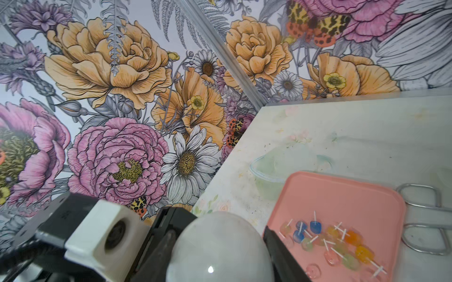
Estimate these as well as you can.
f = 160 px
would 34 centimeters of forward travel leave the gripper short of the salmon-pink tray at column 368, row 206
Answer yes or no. No.
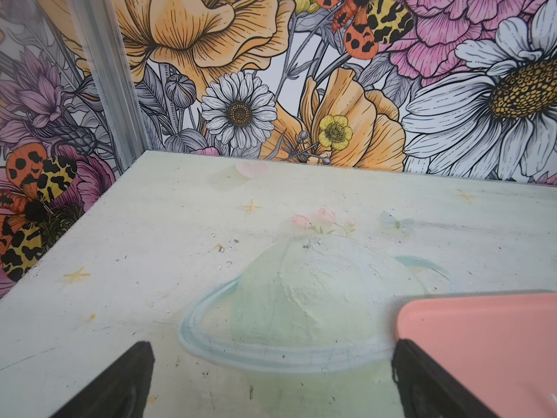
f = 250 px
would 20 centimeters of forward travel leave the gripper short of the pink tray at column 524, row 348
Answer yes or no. No.
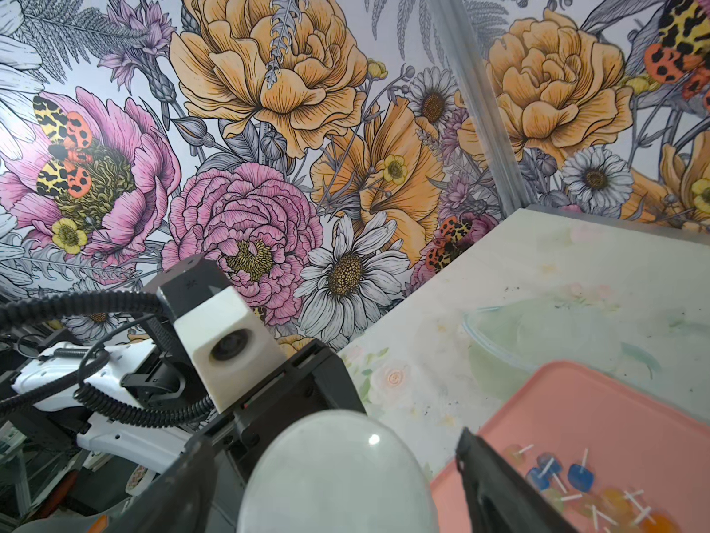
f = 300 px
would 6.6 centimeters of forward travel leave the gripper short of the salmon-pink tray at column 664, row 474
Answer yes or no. Yes.
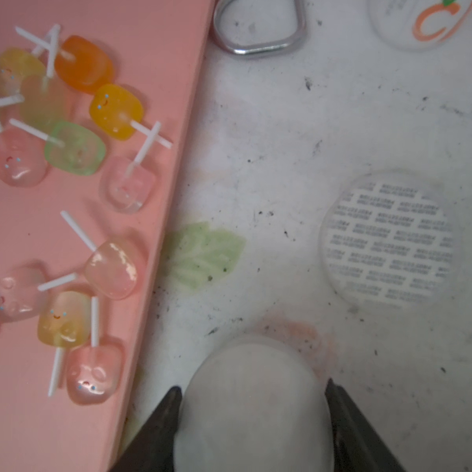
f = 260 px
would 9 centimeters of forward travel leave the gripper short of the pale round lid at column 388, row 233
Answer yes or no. No.
